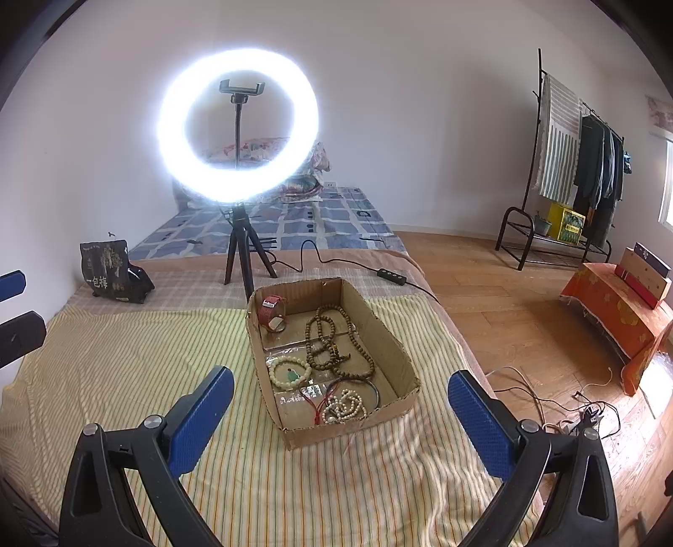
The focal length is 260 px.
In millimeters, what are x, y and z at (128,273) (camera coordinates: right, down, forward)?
(-454, -41, 422)

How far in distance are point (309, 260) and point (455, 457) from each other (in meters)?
0.55

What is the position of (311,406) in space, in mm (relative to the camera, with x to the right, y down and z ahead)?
(-34, 144, 306)

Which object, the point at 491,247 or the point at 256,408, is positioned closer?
the point at 256,408

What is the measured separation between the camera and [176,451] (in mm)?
56

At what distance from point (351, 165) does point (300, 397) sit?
162.2 cm

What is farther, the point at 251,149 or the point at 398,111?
the point at 398,111

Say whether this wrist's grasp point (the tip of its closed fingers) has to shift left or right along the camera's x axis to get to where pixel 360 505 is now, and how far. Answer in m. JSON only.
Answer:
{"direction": "right", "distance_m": 0.023}

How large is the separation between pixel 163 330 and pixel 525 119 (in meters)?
2.50

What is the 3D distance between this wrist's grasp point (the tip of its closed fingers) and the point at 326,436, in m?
0.17

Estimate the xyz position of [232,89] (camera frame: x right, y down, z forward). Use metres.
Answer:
(-0.163, -0.315, 0.285)

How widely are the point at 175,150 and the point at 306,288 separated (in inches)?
13.22

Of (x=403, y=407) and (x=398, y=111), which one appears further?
(x=398, y=111)

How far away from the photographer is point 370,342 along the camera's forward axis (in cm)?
38.8

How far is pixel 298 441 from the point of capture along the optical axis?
237 mm

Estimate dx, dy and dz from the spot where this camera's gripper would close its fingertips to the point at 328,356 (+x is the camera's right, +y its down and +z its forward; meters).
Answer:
(-0.015, 0.060, 0.255)

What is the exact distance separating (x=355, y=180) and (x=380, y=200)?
0.765ft

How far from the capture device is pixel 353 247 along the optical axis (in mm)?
772

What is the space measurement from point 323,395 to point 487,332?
902 millimetres

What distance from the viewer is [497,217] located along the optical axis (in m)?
1.81

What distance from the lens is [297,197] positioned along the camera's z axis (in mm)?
1212

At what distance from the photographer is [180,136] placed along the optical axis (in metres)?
0.30

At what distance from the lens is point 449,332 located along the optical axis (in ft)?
1.45

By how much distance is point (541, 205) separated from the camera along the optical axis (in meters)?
1.49

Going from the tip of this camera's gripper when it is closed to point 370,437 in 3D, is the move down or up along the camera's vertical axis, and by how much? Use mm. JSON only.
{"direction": "down", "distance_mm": 138}

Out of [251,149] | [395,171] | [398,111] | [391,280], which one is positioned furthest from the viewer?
[395,171]

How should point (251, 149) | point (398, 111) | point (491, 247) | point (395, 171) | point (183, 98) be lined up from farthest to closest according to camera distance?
point (491, 247) > point (395, 171) > point (398, 111) > point (251, 149) > point (183, 98)
